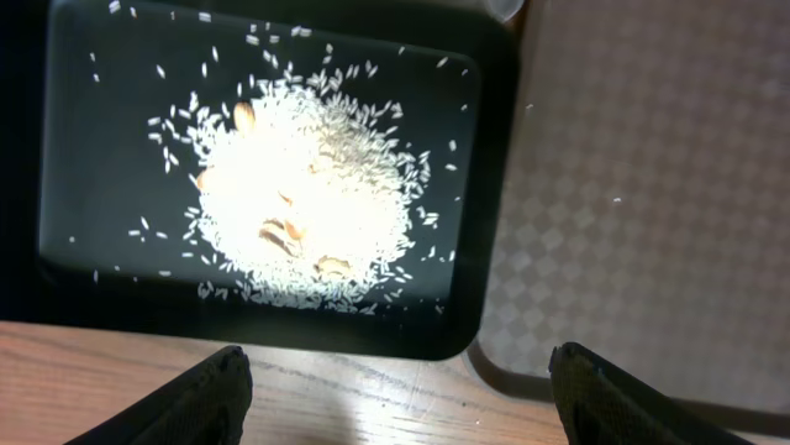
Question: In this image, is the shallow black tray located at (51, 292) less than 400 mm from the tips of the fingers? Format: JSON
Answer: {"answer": true}

